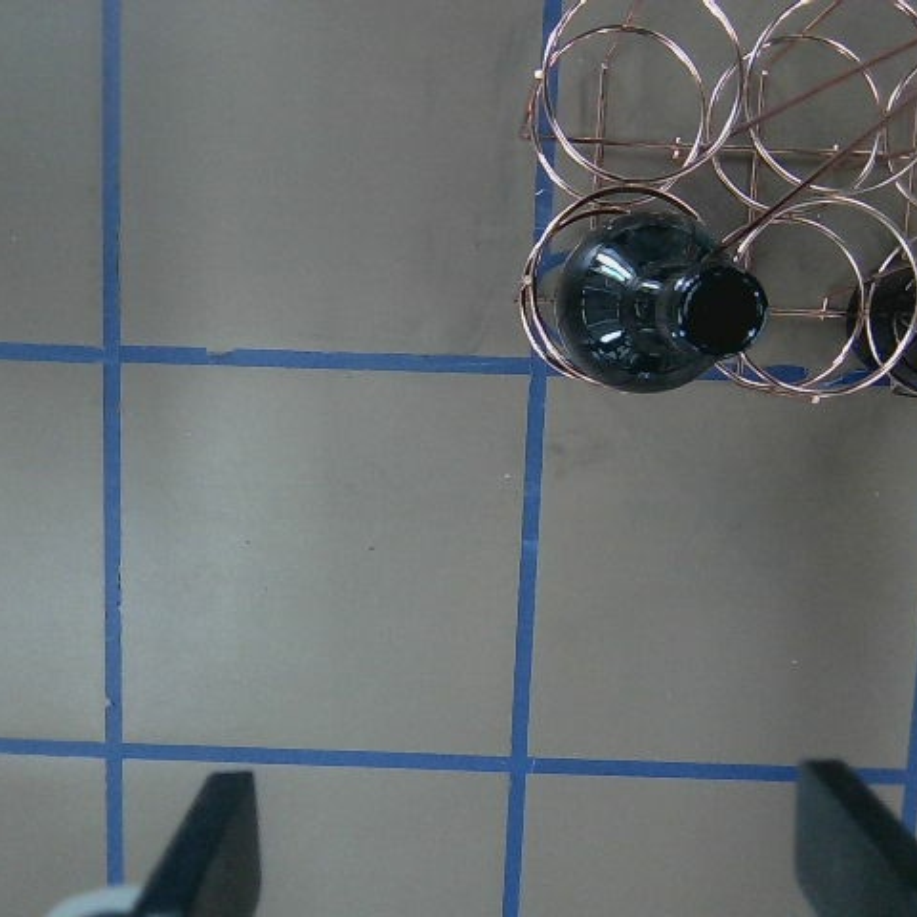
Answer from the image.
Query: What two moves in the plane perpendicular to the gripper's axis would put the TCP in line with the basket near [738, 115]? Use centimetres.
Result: Shift 13.2 centimetres to the right and 20.6 centimetres up.
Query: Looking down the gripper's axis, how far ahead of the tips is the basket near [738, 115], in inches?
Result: Looks like 12.2 inches.
